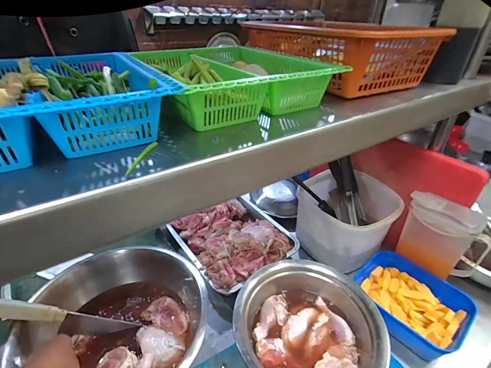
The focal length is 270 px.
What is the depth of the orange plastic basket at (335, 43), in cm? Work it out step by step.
Endpoints: (239, 24), (453, 36)
True span ≈ 38.4 cm
Span in the image = √((453 − 239)² + (36 − 24)²) = 214 px
Distance from the camera = focal length × true span ÷ span in the image = 270 × 38.4 ÷ 214 = 48.4 cm
